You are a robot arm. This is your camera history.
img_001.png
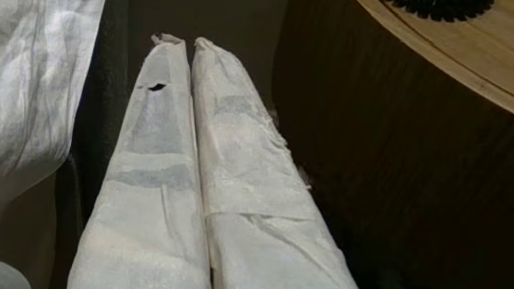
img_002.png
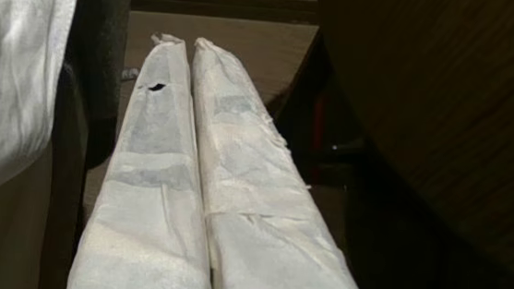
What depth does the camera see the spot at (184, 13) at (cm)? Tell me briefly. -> Depth: 90.2 centimetres.
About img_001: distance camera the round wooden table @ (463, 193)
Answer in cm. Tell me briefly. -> 35.3 centimetres from the camera.
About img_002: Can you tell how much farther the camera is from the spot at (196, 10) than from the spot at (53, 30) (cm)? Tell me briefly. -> Looks like 67.9 centimetres.
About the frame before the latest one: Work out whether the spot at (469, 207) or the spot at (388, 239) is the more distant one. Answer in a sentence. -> It's the spot at (388, 239).
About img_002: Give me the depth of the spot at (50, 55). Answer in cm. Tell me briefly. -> Maybe 22.7 centimetres.
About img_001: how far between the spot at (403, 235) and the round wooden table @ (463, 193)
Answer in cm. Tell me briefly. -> ~6.1 centimetres
